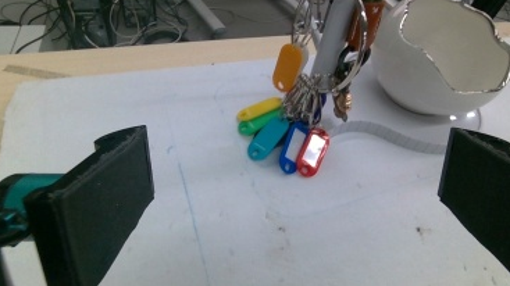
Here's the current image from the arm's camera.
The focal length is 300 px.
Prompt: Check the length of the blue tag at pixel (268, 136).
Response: 47 millimeters

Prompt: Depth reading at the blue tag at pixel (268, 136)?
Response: 273 millimeters

